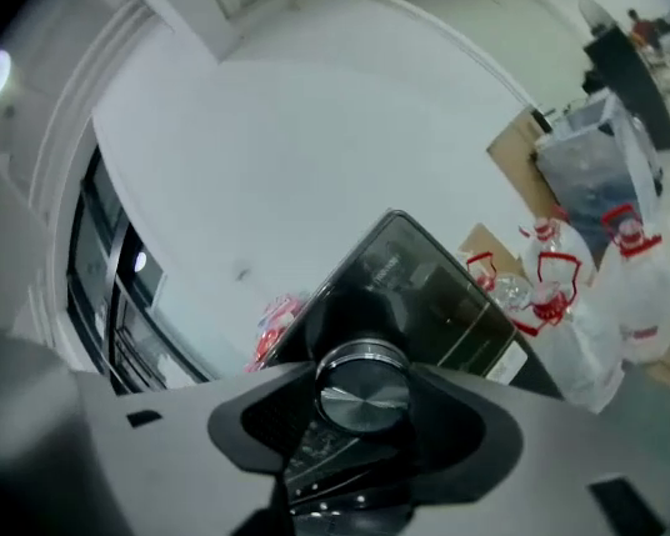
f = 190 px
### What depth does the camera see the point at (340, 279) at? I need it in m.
Looks like 0.097 m.

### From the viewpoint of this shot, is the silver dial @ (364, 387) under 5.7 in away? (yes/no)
Yes

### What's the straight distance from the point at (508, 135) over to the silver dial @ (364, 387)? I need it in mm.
It comes to 1321 mm.

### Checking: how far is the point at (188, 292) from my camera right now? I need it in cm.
The depth is 98.8 cm.

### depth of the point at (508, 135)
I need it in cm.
64.2 cm or so.

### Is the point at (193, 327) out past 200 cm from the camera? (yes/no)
No

